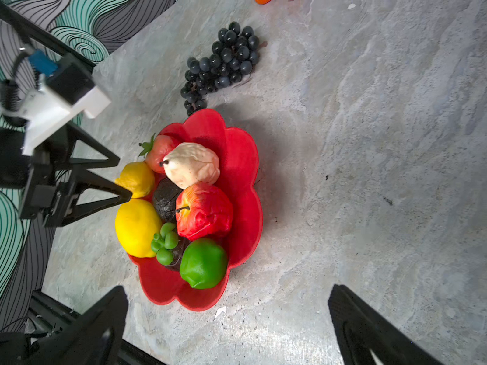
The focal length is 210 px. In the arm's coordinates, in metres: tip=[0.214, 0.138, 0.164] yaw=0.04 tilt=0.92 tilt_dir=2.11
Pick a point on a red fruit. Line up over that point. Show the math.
Red fruit: at (204, 216)
Going straight down, the gripper lands at: (304, 271)
Gap right in the image ≈ -0.092 m
Gap up in the image ≈ 0.056 m
Image right, in the arm's axes = (cos(yaw), sin(yaw)) = (cos(0.04), sin(0.04)) = (0.999, 0.040)
Image up, in the arm's axes = (-sin(yaw), cos(yaw)) = (-0.040, 0.999)
Move = gap right × image right + gap up × image up = -0.092 × (0.999, 0.040) + 0.056 × (-0.040, 0.999) = (-0.094, 0.052) m
Goal = tip + move = (0.214, 0.138) + (-0.094, 0.052) = (0.120, 0.190) m
Distance to move = √((-0.094)² + 0.052²) = 0.107 m
Already lined up (within 0.02 m)? 0.107 ≥ 0.02, so no
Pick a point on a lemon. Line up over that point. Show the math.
Lemon: at (137, 223)
Going straight down, the gripper lands at: (304, 271)
Gap right in the image ≈ -0.206 m
Gap up in the image ≈ 0.053 m
Image right, in the arm's axes = (cos(yaw), sin(yaw)) = (cos(0.04), sin(0.04)) = (0.999, 0.040)
Image up, in the arm's axes = (-sin(yaw), cos(yaw)) = (-0.040, 0.999)
Move = gap right × image right + gap up × image up = -0.206 × (0.999, 0.040) + 0.053 × (-0.040, 0.999) = (-0.208, 0.045) m
Goal = tip + move = (0.214, 0.138) + (-0.208, 0.045) = (0.006, 0.183) m
Distance to move = √((-0.208)² + 0.045²) = 0.213 m
Already lined up (within 0.02 m)? 0.213 ≥ 0.02, so no
